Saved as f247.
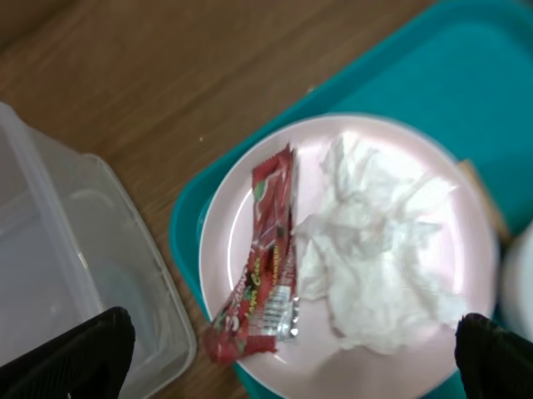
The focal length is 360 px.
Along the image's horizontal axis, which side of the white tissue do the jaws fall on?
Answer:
left
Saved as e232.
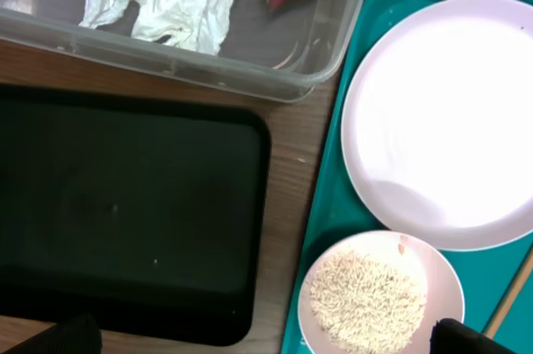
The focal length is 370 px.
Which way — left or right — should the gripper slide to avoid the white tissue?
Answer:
right
